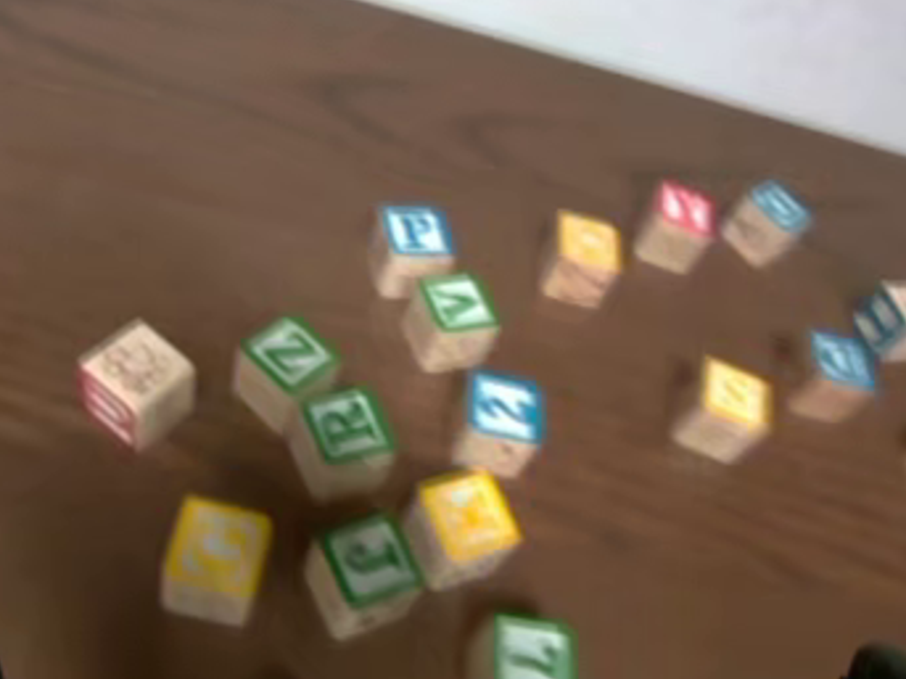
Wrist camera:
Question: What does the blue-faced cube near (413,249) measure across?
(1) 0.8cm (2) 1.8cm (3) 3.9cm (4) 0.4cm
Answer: (3)

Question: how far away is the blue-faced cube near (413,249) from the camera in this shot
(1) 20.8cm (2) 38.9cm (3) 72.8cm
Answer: (2)

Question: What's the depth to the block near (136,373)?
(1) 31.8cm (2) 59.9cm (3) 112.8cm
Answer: (1)

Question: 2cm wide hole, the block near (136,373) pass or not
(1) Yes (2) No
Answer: (2)

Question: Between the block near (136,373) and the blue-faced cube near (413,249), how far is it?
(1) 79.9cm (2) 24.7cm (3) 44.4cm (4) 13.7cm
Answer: (4)

